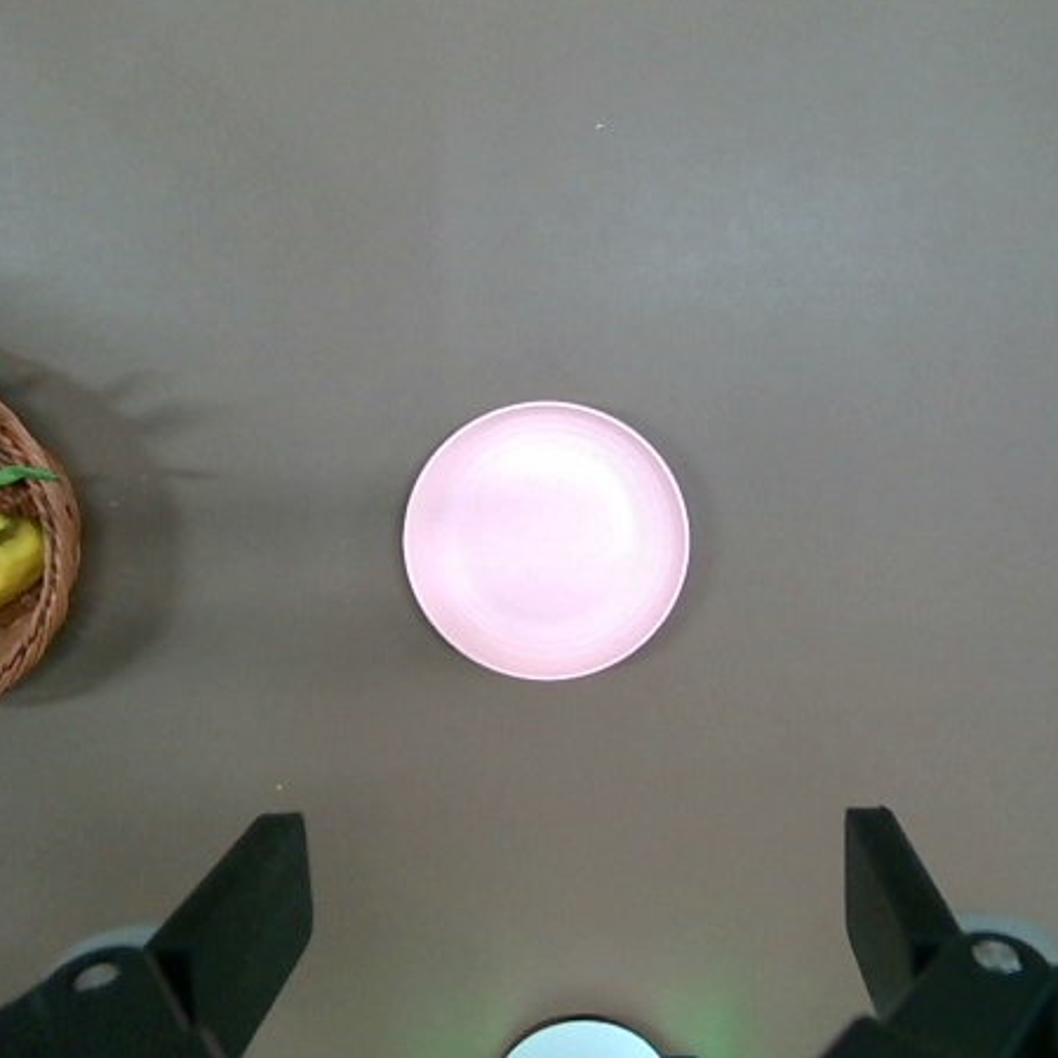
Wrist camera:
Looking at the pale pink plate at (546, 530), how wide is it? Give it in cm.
Roughly 19.6 centimetres
